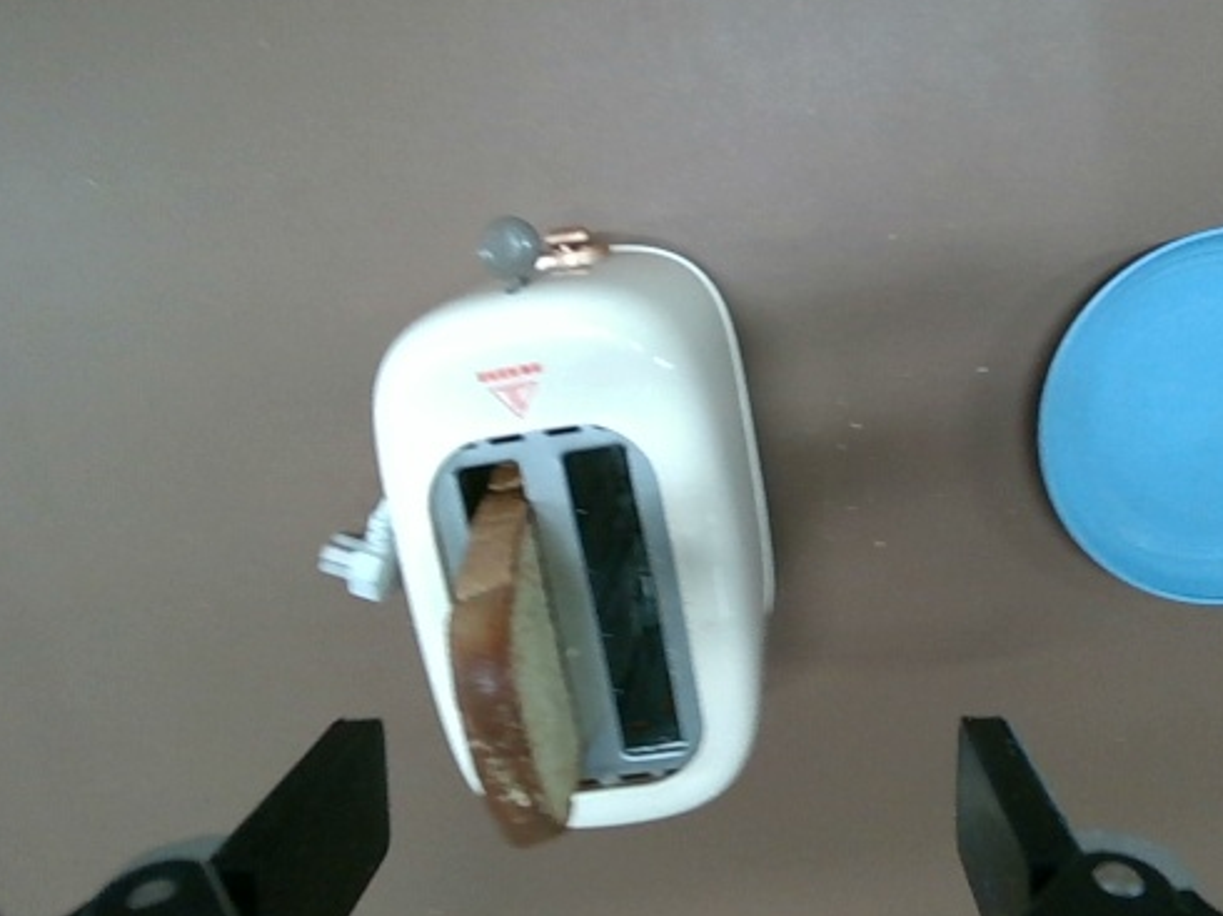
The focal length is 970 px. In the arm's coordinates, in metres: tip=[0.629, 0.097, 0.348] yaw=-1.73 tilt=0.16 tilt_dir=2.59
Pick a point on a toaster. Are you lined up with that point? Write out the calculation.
Toaster: at (692, 390)
Where the gripper would land: (758, 332)
Offset right in the image ≈ -0.019 m
Offset up in the image ≈ 0.008 m (measured parallel to the ground, though from here the point appears below the landing spot)
Image right, in the arm's axes = (cos(yaw), sin(yaw)) = (cos(-1.73), sin(-1.73)) = (-0.159, -0.987)
Image up, in the arm's axes = (-sin(yaw), cos(yaw)) = (0.987, -0.159)
Move = offset right × image right + offset up × image up = -0.019 × (-0.159, -0.987) + 0.008 × (0.987, -0.159) = (0.011, 0.017) m
New position = tip + move = (0.629, 0.097) + (0.011, 0.017) = (0.640, 0.114) m
Distance to move = √(0.011² + 0.017²) = 0.02025 m
Lined up (within 0.02 m)? 0.02025 ≥ 0.02, so no
